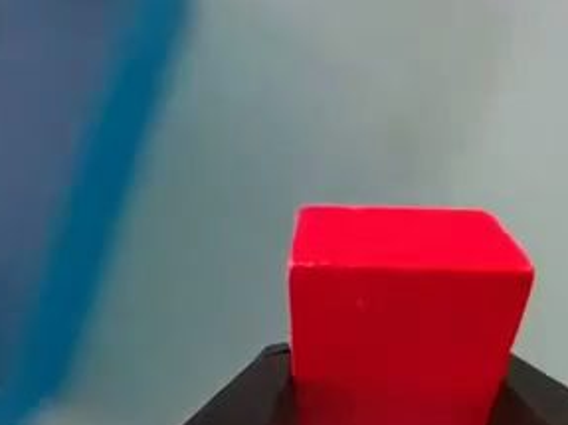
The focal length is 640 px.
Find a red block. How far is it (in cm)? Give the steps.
Pixel: (406, 305)
Opposite edges: (291, 362), (507, 362)
Size in pixels = 507 − 291 = 216 px
Real size ≈ 3.0 cm
Depth = focal length × real size ÷ size in pixels = 640 × 3.0 ÷ 216 = 8.9 cm
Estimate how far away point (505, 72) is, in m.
0.216
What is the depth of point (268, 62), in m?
0.218
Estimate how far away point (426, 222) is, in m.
0.092
